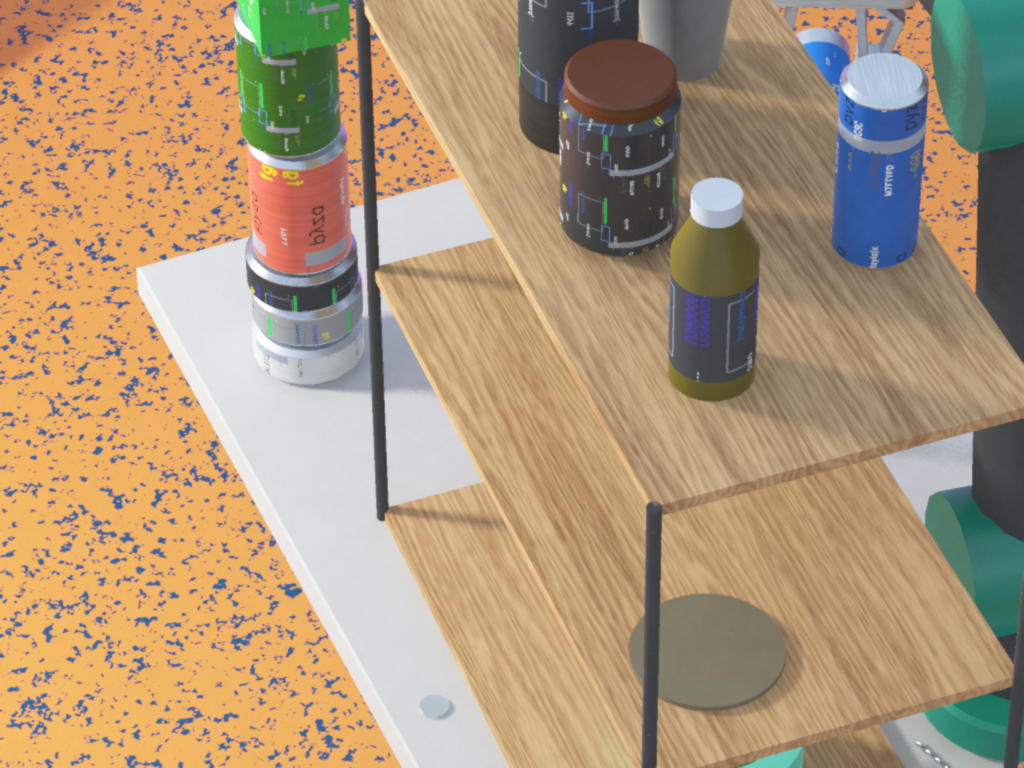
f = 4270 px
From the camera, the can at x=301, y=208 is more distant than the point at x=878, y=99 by 2 ft.
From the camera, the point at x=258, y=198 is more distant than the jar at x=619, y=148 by 2 ft.
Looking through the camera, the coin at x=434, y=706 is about 10 ft away.
